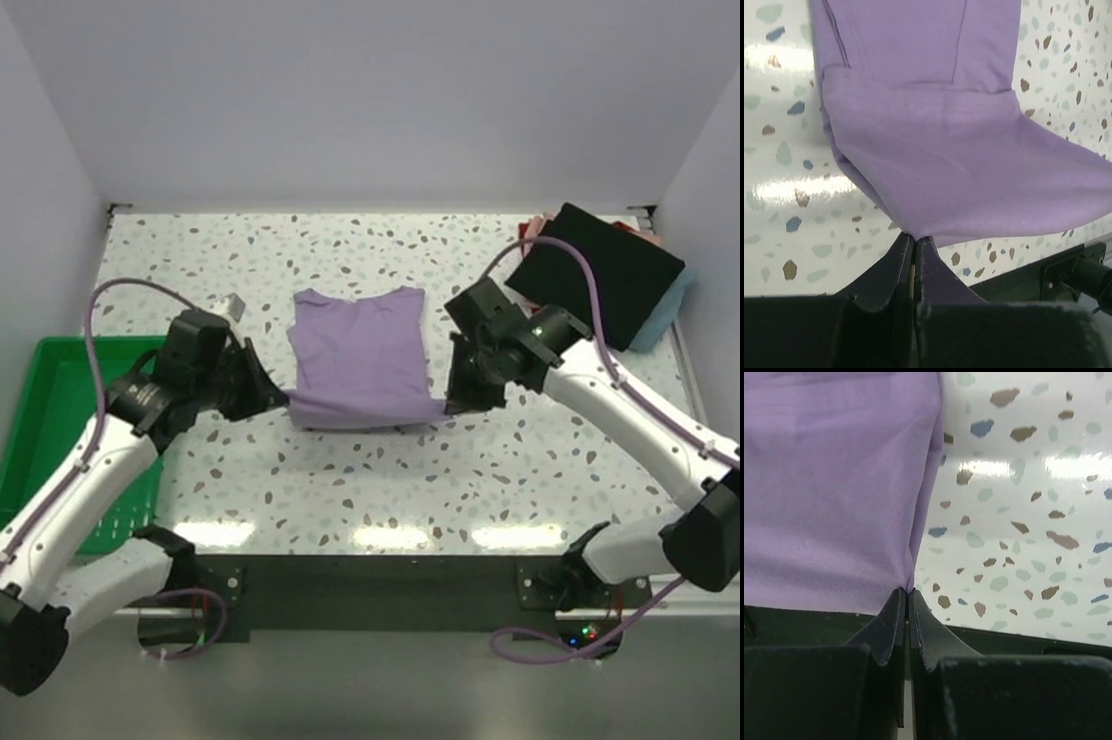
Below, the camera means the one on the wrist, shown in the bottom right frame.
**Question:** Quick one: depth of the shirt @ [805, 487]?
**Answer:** ~22.5 cm

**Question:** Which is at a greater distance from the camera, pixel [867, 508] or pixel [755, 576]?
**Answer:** Pixel [867, 508]

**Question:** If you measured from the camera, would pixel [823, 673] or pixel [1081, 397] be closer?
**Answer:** Pixel [823, 673]

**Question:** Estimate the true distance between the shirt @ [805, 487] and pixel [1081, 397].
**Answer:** ~21.3 cm

